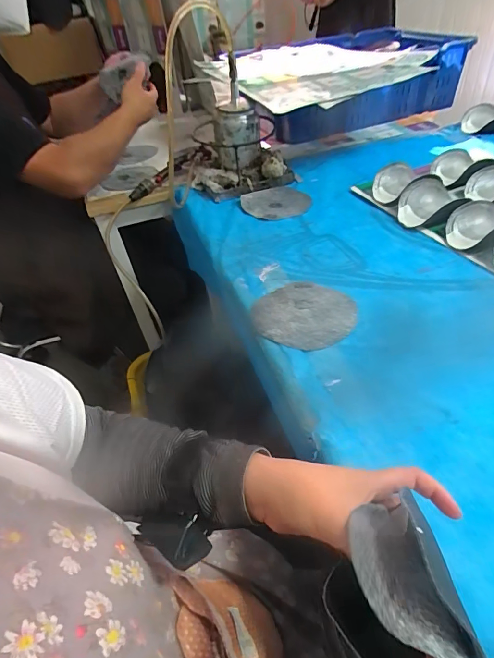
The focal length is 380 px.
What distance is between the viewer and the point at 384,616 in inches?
7.39

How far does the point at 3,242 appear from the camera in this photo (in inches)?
38.74

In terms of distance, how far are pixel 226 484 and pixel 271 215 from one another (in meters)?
0.634

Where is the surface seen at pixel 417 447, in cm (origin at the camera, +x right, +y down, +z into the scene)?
(18.1, 12.7, 38.1)

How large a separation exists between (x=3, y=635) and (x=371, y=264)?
0.629m

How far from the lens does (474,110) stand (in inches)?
42.77

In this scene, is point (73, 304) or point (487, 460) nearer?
point (487, 460)

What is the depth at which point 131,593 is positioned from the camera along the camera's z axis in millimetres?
257

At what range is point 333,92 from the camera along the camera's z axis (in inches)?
33.15

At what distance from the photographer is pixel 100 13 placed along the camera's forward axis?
1242 mm

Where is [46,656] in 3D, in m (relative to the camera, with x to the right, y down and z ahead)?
(-0.099, 0.165, 0.183)

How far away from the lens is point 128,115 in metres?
0.925

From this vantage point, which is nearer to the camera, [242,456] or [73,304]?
[242,456]

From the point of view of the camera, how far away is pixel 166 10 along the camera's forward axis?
43.68 inches

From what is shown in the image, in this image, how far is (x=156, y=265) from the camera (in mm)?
1145

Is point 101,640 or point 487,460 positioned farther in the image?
point 487,460

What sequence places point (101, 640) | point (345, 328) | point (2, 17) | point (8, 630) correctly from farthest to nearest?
point (2, 17), point (345, 328), point (101, 640), point (8, 630)

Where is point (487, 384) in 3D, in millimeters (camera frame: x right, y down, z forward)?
(287, 70, 432)

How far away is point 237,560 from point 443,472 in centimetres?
28.8

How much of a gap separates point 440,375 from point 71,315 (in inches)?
38.23

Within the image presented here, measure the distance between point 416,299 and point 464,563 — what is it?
37.3 centimetres

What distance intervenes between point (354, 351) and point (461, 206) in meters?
0.388

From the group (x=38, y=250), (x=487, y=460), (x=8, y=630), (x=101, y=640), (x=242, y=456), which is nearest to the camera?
(x=8, y=630)
